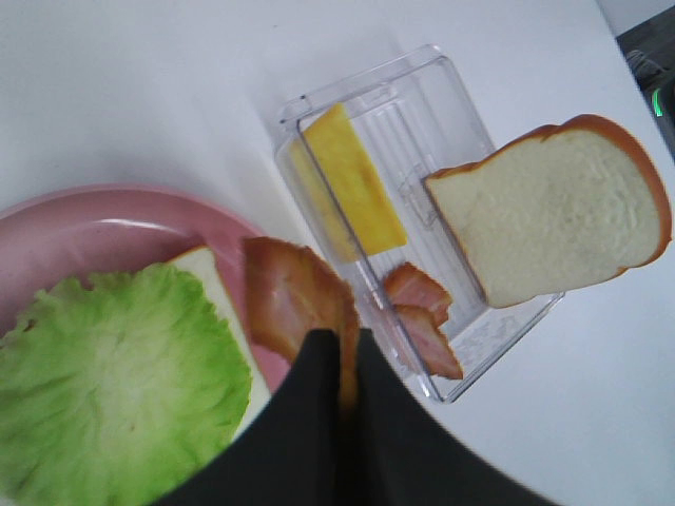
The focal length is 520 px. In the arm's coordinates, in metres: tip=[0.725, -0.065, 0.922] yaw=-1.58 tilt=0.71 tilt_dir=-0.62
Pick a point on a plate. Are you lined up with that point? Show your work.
Plate: pixel (80, 231)
Where the gripper would land if lowered straight down: (185, 348)
Error right in the image ≈ -0.053 m
Error up in the image ≈ 0.059 m
Image right, in the arm's axes = (cos(yaw), sin(yaw)) = (cos(-1.58), sin(-1.58)) = (-0.009, -1.000)
Image up, in the arm's axes = (-sin(yaw), cos(yaw)) = (1.000, -0.009)
Move = error right × image right + error up × image up = -0.053 × (-0.009, -1.000) + 0.059 × (1.000, -0.009) = (0.059, 0.052) m
Goal = tip + move = (0.725, -0.065) + (0.059, 0.052) = (0.784, -0.013) m
Distance to move = √(0.059² + 0.052²) = 0.079 m
Lined up (within 0.02 m)? 0.079 ≥ 0.02, so no
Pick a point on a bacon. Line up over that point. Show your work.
Bacon: pixel (408, 287)
Where the gripper would land if lowered straight down: (185, 348)
Error right in the image ≈ 0.151 m
Error up in the image ≈ 0.040 m
Image right, in the arm's axes = (cos(yaw), sin(yaw)) = (cos(-1.58), sin(-1.58)) = (-0.009, -1.000)
Image up, in the arm's axes = (-sin(yaw), cos(yaw)) = (1.000, -0.009)
Move = error right × image right + error up × image up = 0.151 × (-0.009, -1.000) + 0.040 × (1.000, -0.009) = (0.039, -0.151) m
Goal = tip + move = (0.725, -0.065) + (0.039, -0.151) = (0.764, -0.216) m
Distance to move = √(0.039² + (-0.151)²) = 0.156 m
Lined up before the move (within 0.02 m)? 0.156 ≥ 0.02, so no
